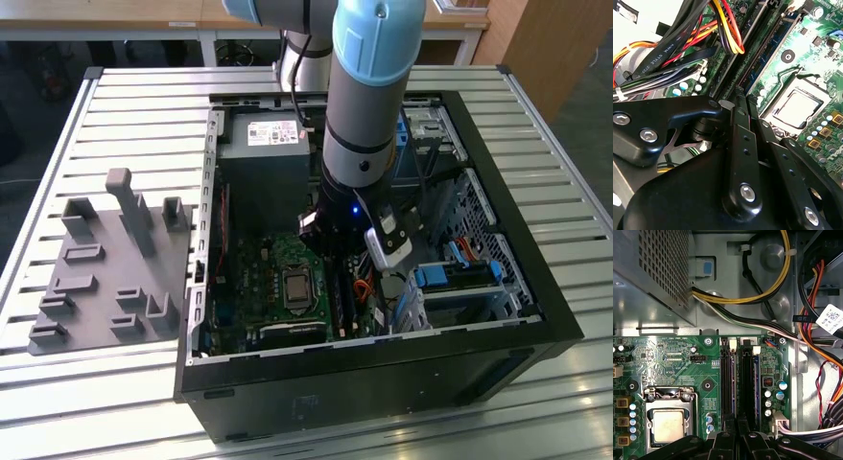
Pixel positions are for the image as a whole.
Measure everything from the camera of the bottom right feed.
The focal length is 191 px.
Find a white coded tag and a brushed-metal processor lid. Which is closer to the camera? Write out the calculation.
White coded tag: pixel (833, 319), depth: about 10.8 cm
Brushed-metal processor lid: pixel (668, 426), depth: about 18.1 cm
Comparison: 10.8 < 18.1
Closer: white coded tag
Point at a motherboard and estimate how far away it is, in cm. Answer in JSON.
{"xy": [682, 369], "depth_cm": 18.7}
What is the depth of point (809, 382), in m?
0.195
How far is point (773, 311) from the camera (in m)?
0.194
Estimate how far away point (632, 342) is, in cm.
18.8
